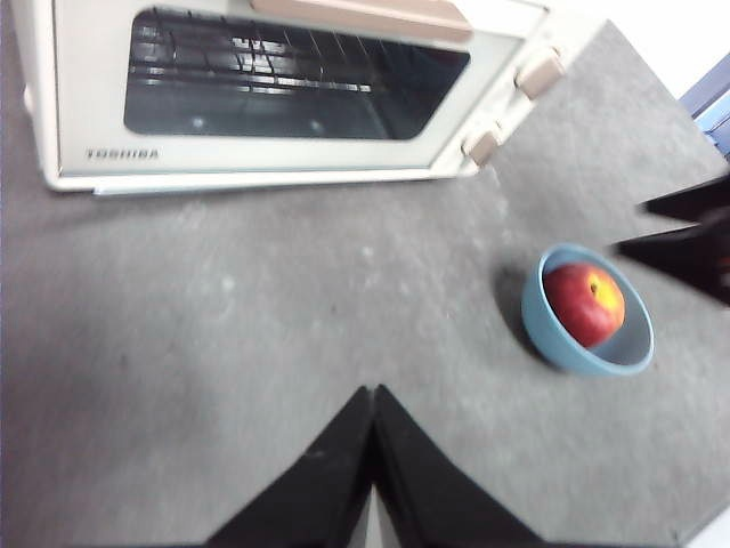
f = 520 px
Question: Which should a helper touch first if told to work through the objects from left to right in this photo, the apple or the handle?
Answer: The handle

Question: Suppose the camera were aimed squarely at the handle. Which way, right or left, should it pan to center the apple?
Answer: Right

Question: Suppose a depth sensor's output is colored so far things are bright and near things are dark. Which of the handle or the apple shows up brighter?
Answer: The apple

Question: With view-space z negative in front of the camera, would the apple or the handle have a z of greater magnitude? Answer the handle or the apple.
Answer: The apple

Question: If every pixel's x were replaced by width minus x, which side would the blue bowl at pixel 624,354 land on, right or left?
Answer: Left

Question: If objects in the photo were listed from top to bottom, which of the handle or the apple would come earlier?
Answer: The handle

